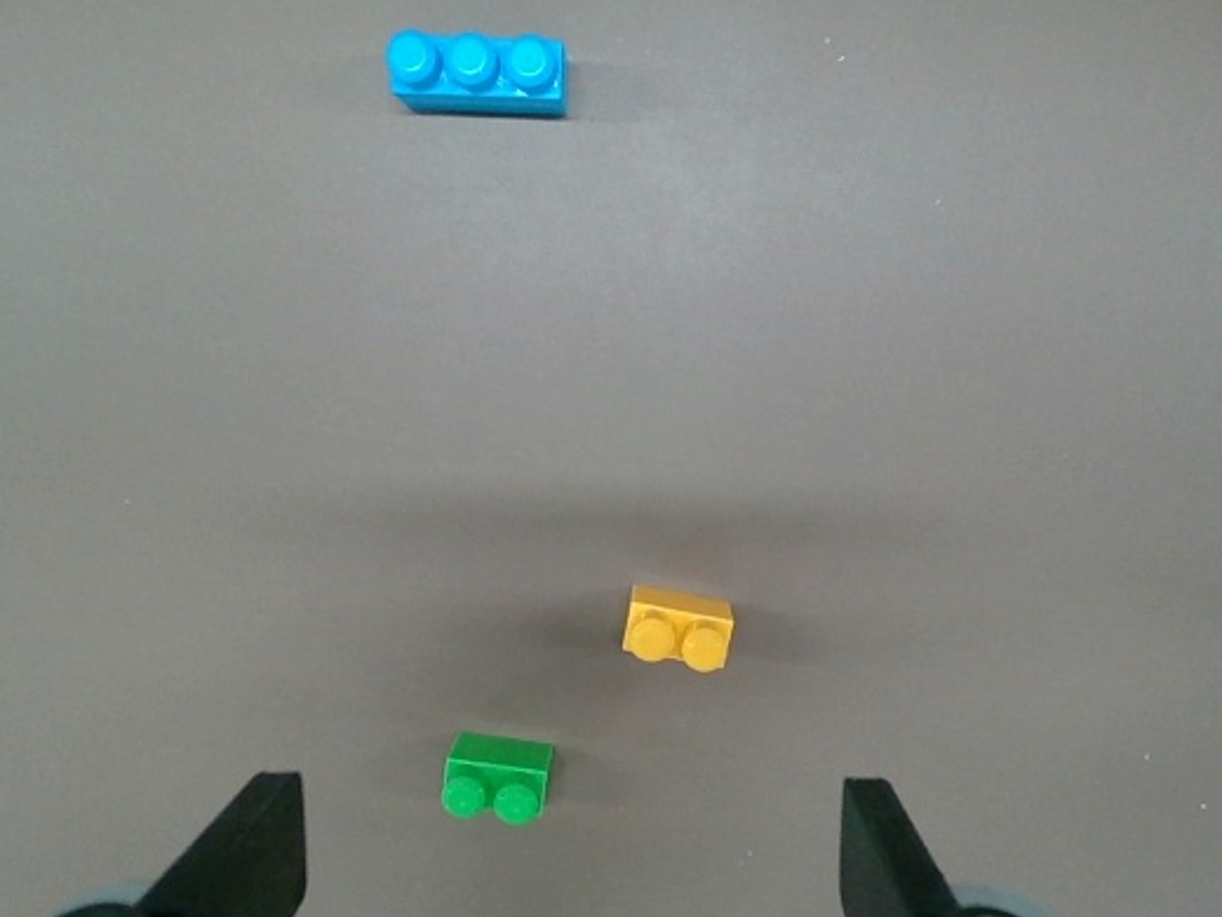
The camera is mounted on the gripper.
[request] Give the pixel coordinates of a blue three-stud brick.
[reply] (478,69)
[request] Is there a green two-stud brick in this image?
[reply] yes
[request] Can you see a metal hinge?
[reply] no
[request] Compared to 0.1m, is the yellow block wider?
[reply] no
